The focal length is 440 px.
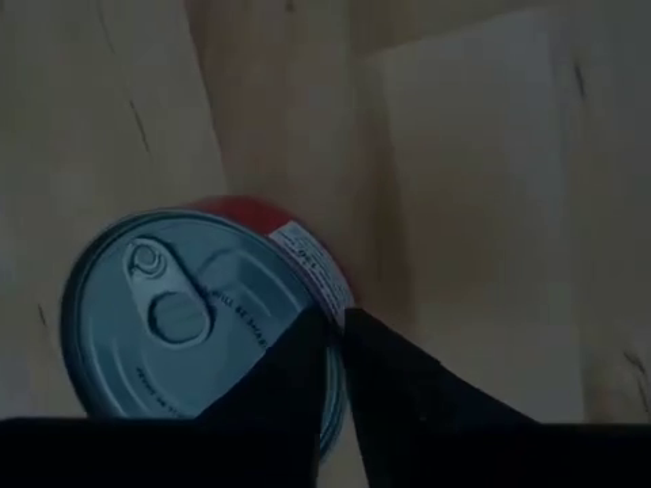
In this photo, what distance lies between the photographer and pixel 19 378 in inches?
7.16

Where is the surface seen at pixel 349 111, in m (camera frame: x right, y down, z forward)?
(0.006, -0.038, 0.126)

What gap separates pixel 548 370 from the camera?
0.131 m

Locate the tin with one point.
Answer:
(198, 332)

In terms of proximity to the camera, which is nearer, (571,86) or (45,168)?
(571,86)

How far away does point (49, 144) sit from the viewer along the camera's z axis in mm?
151

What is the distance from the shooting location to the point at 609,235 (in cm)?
12.0

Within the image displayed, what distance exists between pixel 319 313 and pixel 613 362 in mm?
88

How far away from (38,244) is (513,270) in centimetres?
16.8

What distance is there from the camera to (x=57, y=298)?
16.6 centimetres

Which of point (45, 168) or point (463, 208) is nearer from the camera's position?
point (463, 208)

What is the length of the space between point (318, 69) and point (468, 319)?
8.5 centimetres

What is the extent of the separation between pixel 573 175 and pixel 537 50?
33 mm

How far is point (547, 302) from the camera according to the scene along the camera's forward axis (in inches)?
5.01

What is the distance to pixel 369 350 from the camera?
7.8cm

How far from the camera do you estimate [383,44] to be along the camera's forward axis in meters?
0.121

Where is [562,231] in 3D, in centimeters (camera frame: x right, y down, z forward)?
(6.3, -0.3, 12.2)
